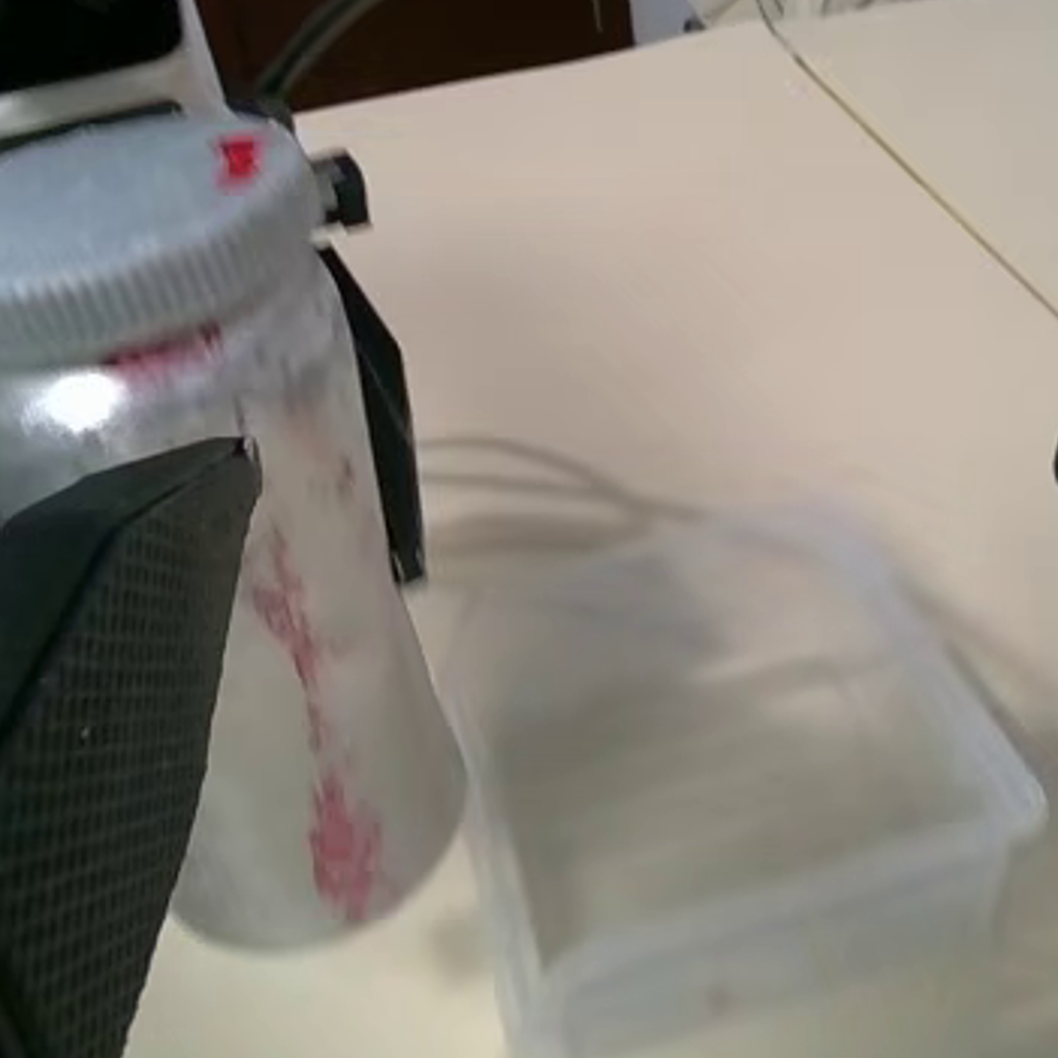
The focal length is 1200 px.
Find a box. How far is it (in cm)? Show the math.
Position in the image: (724, 767)
Endpoints: (477, 845), (970, 684)
Size in the image = sqrt((970 - 477)^2 + (845 - 684)^2) = 519 px
True size: about 12.3 cm
Depth = focal length * true size / size in the image = 1200 * 12.3 / 519 = 28.4 cm
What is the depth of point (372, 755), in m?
0.164
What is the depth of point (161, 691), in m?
0.078
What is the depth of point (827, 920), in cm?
24.4
